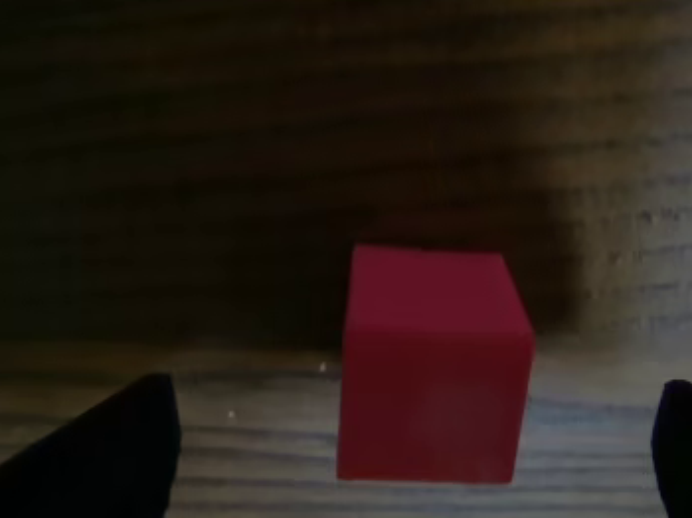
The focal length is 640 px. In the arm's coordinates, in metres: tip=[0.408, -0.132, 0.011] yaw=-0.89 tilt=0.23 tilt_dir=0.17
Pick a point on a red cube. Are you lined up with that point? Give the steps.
Red cube: pixel (435, 362)
Going straight down, the gripper lands at: (408, 418)
Gap right in the image: about 0.003 m
Gap up in the image: about 0.015 m
Image right, in the arm's axes = (cos(yaw), sin(yaw)) = (cos(-0.89), sin(-0.89)) = (0.629, -0.777)
Image up, in the arm's axes = (-sin(yaw), cos(yaw)) = (0.777, 0.629)
Move = gap right * image right + gap up * image up = 0.003 * (0.629, -0.777) + 0.015 * (0.777, 0.629) = (0.014, 0.007) m
Target = tip + move = (0.408, -0.132) + (0.014, 0.007) = (0.422, -0.125) m
Distance to move = sqrt(0.014^2 + 0.007^2) = 0.016 m
Lined up (within 0.02 m)? 0.016 < 0.02, so yes
